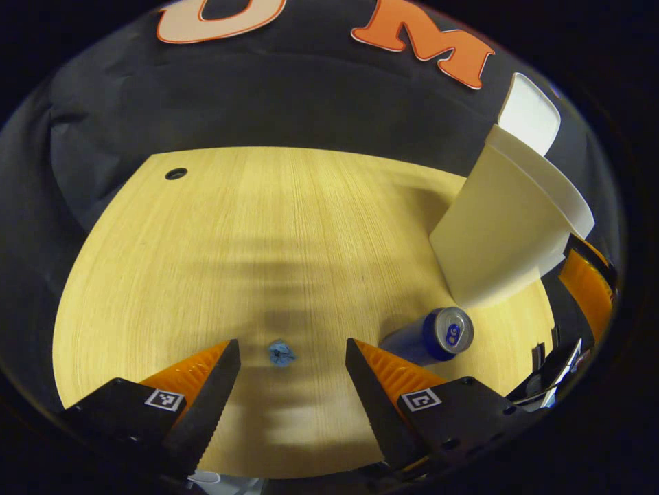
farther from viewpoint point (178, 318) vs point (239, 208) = point (239, 208)
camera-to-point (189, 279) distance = 22 cm
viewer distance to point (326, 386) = 19 cm
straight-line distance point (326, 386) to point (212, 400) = 15 cm
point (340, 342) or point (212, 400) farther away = point (340, 342)
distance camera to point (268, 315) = 22 cm
